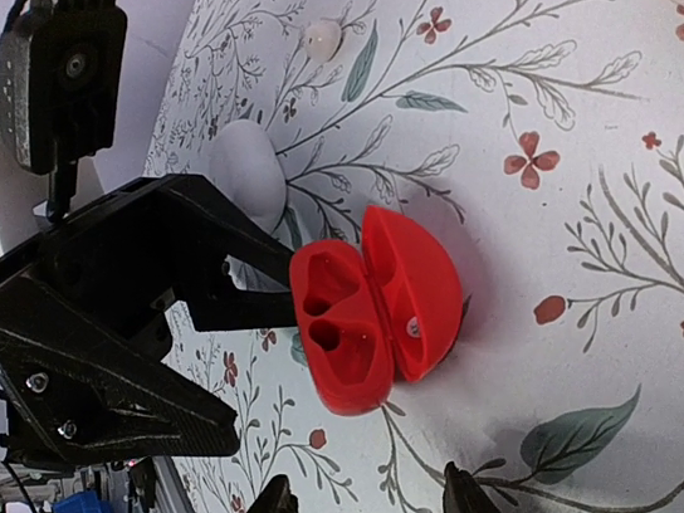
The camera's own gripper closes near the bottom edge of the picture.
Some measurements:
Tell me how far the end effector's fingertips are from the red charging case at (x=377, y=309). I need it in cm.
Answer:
5 cm
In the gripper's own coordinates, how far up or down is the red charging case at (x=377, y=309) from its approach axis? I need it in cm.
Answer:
up 3 cm
